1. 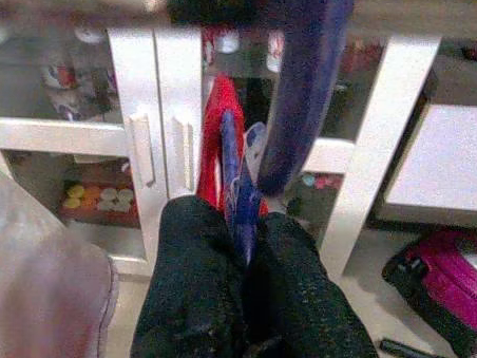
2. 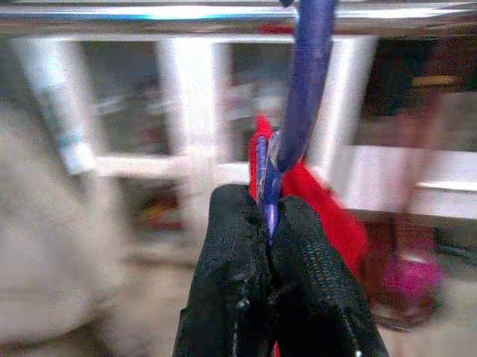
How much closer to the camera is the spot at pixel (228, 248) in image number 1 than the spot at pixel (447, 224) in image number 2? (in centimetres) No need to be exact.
75 cm

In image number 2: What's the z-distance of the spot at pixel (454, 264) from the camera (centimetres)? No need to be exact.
approx. 97 cm

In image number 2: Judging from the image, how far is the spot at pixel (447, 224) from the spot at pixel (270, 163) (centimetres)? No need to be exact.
approx. 95 cm

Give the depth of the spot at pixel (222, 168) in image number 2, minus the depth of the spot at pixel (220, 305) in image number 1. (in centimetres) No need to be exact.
78 cm

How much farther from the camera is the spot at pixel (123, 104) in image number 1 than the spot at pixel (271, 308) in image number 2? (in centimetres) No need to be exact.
56 cm

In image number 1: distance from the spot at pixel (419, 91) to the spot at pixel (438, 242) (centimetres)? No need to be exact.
approx. 44 cm

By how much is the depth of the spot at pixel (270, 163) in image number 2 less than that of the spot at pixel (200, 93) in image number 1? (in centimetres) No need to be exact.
53 cm

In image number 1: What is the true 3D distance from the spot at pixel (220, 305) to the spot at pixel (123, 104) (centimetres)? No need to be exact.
approx. 60 cm

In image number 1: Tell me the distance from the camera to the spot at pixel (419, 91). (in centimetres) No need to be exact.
approx. 63 cm

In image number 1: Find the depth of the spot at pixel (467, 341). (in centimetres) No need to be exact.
approx. 88 cm

